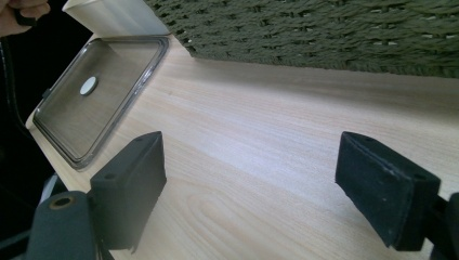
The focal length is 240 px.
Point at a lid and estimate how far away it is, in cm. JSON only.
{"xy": [80, 111], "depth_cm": 35.9}
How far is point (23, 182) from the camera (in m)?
1.193
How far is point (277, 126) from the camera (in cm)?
16.7
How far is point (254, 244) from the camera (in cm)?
13.8
